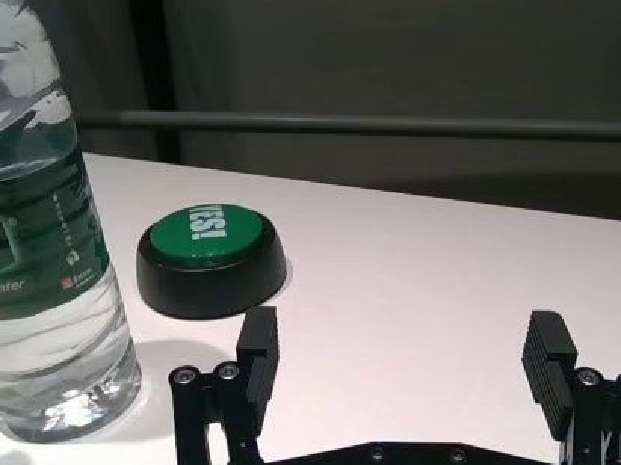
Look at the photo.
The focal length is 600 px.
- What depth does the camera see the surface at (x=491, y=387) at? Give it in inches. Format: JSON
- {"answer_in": 10.9}
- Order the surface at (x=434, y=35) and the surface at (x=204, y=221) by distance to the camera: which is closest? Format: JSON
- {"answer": "surface at (x=204, y=221)"}
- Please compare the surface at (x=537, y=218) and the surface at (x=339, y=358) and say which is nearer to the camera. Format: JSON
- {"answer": "surface at (x=339, y=358)"}
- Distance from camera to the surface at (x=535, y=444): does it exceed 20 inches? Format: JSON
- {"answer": false}
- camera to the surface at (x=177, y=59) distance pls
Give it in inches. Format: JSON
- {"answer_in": 39.3}
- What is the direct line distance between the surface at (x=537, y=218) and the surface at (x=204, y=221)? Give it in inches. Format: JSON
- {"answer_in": 9.3}
